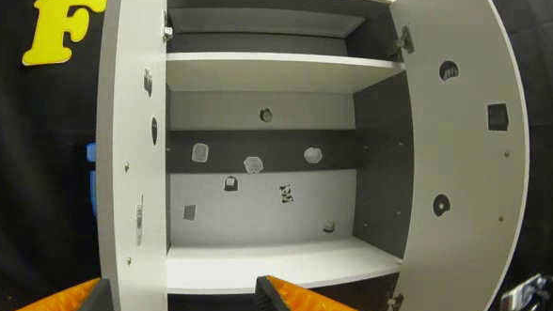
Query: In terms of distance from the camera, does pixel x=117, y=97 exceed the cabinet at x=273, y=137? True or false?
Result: False.
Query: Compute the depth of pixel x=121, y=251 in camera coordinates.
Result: ~21.7 cm.
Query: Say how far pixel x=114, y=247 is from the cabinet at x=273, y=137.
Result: ~59.9 cm.
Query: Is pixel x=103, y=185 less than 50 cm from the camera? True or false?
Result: True.
